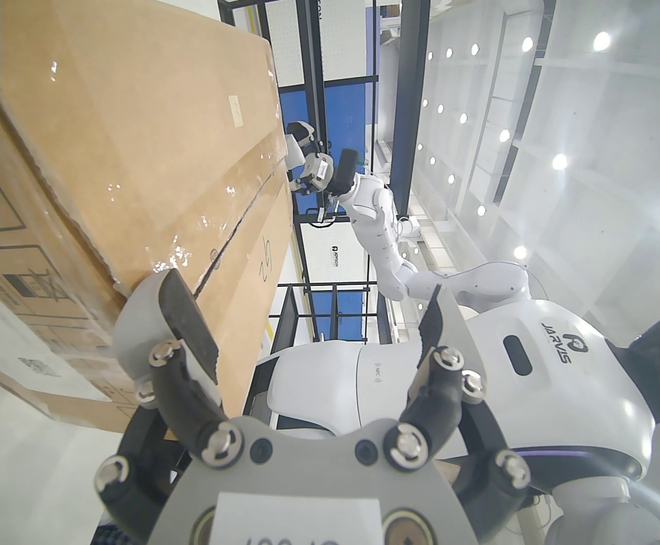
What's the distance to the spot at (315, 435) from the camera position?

Roughly 0.449 m

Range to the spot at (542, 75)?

Roughly 3.417 m

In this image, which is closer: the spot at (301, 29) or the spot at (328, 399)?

The spot at (328, 399)

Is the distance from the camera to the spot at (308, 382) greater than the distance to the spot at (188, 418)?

Yes

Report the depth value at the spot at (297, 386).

Roughly 0.495 m

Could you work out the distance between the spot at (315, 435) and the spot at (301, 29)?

Roughly 1.010 m

